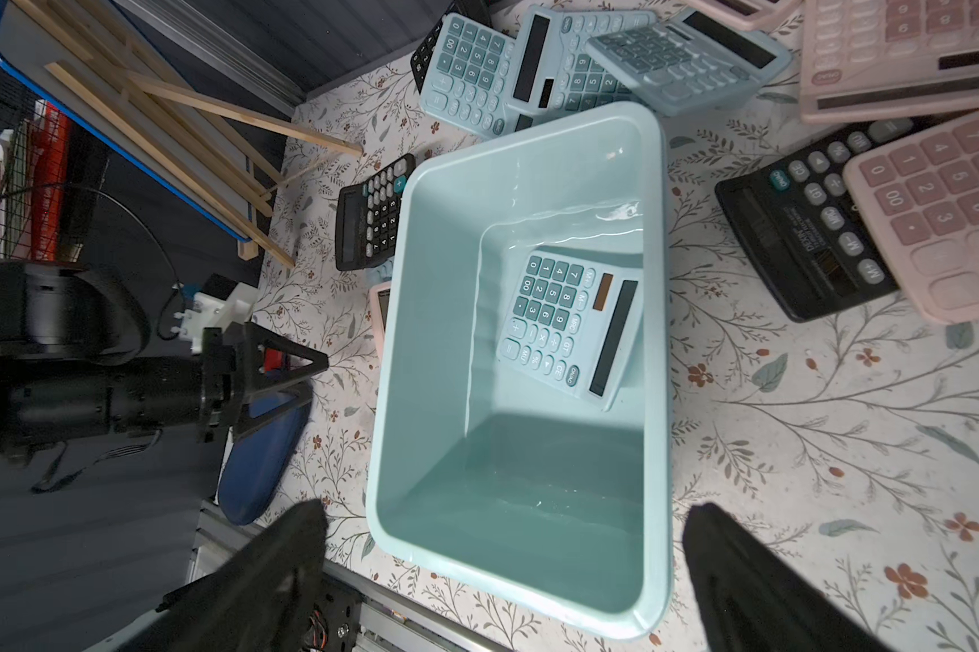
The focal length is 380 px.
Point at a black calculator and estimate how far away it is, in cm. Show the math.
Pixel: (788, 206)
Opposite edges: (819, 139), (888, 292)
Apparent size = √((888 − 819)² + (292 − 139)²) = 168 px
Real size ≈ 12.3 cm
Distance from the camera = focal length × real size / apparent size = 380 × 12.3 / 168 = 27.8 cm
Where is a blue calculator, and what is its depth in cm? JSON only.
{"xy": [686, 62], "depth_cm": 34.0}
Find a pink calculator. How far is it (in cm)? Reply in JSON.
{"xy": [916, 41], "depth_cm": 28.7}
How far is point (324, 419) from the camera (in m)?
0.552
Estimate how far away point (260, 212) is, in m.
0.668
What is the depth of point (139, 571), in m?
0.587
